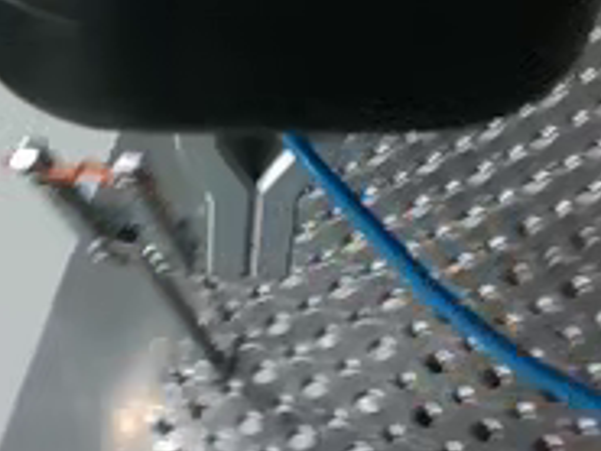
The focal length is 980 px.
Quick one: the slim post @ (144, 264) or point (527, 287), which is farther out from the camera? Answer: The more distant is point (527, 287).
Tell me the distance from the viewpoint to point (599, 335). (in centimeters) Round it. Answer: Close to 36 cm.
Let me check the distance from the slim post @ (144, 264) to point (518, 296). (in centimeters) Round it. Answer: They're about 15 cm apart.
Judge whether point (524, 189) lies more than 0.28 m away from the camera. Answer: yes
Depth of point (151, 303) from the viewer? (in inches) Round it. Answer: 15 in or so.
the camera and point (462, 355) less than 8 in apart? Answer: no
